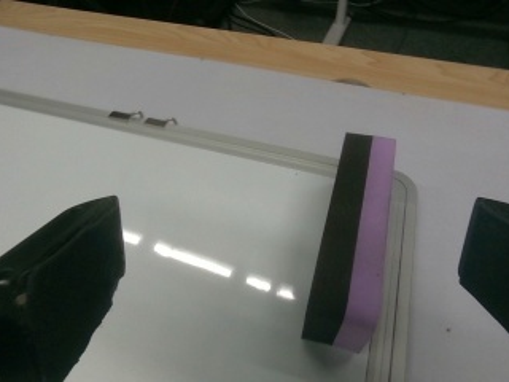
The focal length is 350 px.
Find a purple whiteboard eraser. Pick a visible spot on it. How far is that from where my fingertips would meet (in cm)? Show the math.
Where the fingertips would meet: at (282, 217), depth ≈ 11.2 cm
Purple whiteboard eraser: at (345, 290), depth ≈ 14.4 cm
Ahead = object depth - fingertip depth = 14.4 - 11.2 = 3.2 cm
Right of the fingertips ≈ 2.9 cm
Down from the fingertips ≈ 3.3 cm
Total distance = √(ahead² + right² + down²) = √(3.2² + 2.9² + 3.3²) = 5.4 cm
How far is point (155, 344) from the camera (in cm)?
17.9
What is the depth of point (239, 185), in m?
0.240
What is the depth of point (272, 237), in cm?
21.5
